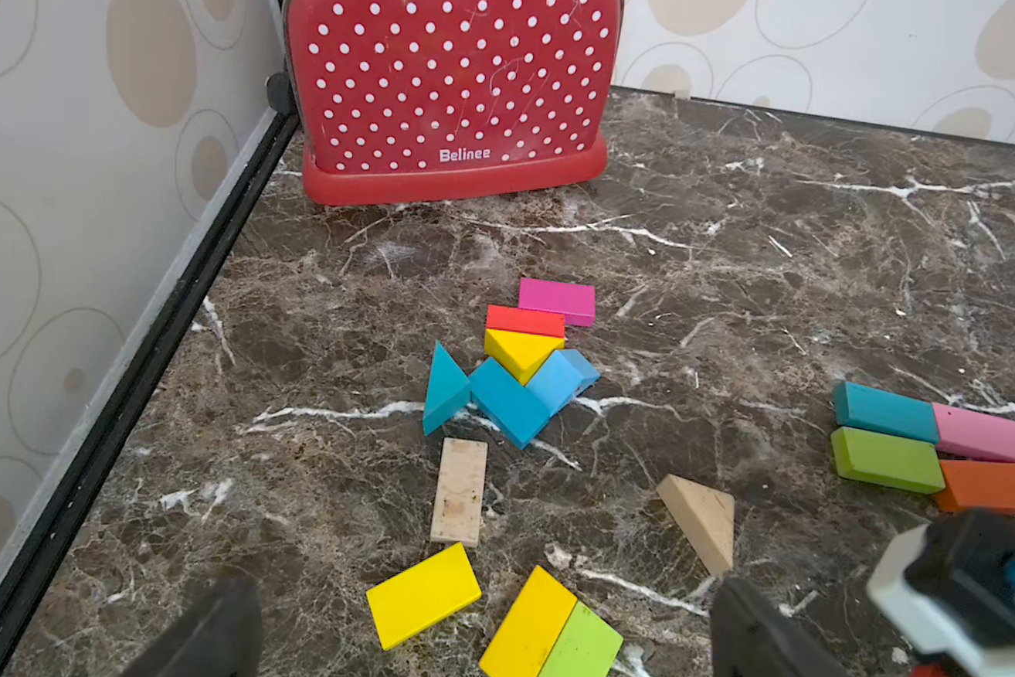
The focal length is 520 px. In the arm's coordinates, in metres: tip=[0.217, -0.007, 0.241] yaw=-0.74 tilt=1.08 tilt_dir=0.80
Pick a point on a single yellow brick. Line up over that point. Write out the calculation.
Single yellow brick: pixel (423, 594)
Where the gripper would land: (458, 669)
Offset right in the image ≈ -0.021 m
Offset up in the image ≈ 0.034 m
Image right, in the arm's axes = (cos(yaw), sin(yaw)) = (cos(-0.74), sin(-0.74)) = (0.738, -0.674)
Image up, in the arm's axes = (-sin(yaw), cos(yaw)) = (0.674, 0.738)
Move = offset right × image right + offset up × image up = -0.021 × (0.738, -0.674) + 0.034 × (0.674, 0.738) = (0.007, 0.039) m
Target = tip + move = (0.217, -0.007) + (0.007, 0.039) = (0.224, 0.032) m
Length of the move = √(0.007² + 0.039²) = 0.040 m
Lined up already (within 0.02 m)? 0.040 ≥ 0.02, so no
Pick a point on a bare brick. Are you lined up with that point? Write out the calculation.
Bare brick: pixel (459, 490)
Where the gripper would land: (458, 669)
Offset right in the image ≈ 0.000 m
Offset up in the image ≈ 0.089 m
Image right, in the arm's axes = (cos(yaw), sin(yaw)) = (cos(-0.74), sin(-0.74)) = (0.738, -0.674)
Image up, in the arm's axes = (-sin(yaw), cos(yaw)) = (0.674, 0.738)
Move = offset right × image right + offset up × image up = 0.000 × (0.738, -0.674) + 0.089 × (0.674, 0.738) = (0.060, 0.066) m
Target = tip + move = (0.217, -0.007) + (0.060, 0.066) = (0.277, 0.059) m
Length of the move = √(0.060² + 0.066²) = 0.089 m
Lined up (within 0.02 m)? 0.089 ≥ 0.02, so no
